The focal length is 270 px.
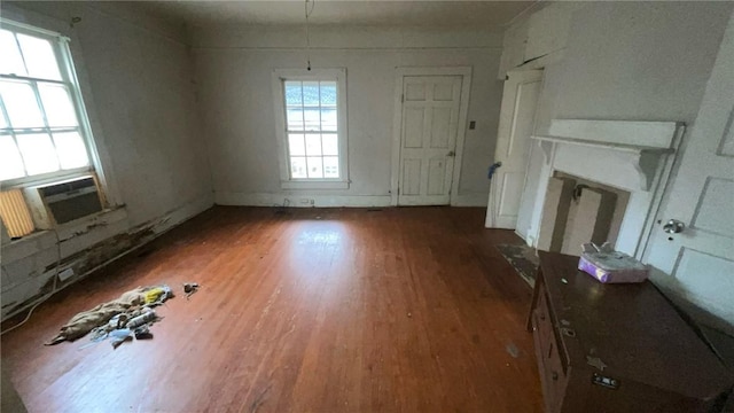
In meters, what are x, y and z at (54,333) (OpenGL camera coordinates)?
(-2.19, -0.89, -1.92)

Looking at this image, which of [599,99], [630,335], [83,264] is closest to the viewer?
[630,335]

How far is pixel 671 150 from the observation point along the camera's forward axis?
1.59 m

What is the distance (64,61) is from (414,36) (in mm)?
3854

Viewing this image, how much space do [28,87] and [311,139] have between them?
288 centimetres

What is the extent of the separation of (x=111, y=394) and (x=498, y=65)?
16.9 feet

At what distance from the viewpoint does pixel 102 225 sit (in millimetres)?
2750

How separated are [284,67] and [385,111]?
1.63 metres

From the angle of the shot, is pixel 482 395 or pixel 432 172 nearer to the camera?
pixel 482 395

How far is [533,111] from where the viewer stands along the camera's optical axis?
3.18 m

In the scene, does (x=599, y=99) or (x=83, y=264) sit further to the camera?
(x=83, y=264)

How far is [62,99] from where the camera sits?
8.07ft

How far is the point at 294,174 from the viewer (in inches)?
181

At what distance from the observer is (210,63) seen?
407 centimetres

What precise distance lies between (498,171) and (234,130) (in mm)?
3978

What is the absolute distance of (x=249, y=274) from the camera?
8.77 feet

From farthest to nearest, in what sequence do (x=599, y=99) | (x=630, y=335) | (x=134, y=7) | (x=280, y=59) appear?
(x=280, y=59)
(x=134, y=7)
(x=599, y=99)
(x=630, y=335)

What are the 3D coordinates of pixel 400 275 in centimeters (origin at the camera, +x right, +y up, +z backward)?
(33, -68, -267)

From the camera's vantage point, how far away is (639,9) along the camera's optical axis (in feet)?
5.93

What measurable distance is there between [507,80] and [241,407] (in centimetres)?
389

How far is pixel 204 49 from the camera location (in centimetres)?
402

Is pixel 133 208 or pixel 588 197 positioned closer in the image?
pixel 588 197

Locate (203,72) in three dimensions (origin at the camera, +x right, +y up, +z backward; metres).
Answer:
(-2.46, 2.01, -4.12)
